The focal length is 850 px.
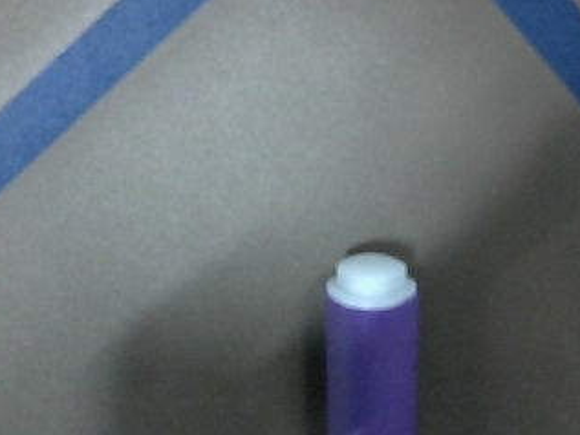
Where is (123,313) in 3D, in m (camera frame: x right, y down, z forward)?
(-0.030, 0.017, 0.158)

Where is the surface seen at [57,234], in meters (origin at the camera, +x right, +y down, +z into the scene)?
(-0.041, 0.003, 0.155)

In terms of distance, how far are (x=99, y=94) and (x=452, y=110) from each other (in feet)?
0.199

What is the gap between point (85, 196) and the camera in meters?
0.153

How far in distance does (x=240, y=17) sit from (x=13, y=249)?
0.058 metres

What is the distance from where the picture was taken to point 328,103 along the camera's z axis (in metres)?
0.145

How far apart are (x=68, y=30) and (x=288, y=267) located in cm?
5.6

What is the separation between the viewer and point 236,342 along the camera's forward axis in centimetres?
15.7

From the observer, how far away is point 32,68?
0.148m

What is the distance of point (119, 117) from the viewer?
0.149 metres

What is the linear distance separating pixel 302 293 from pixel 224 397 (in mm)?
25

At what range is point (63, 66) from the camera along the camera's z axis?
14.8cm

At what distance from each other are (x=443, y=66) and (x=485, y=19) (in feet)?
0.035

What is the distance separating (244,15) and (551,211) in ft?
0.206

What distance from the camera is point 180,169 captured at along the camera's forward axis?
15.0 centimetres

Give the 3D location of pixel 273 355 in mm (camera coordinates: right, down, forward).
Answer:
(-3, 25, 157)

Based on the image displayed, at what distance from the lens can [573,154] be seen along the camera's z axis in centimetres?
14.2

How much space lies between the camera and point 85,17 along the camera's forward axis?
0.145 metres
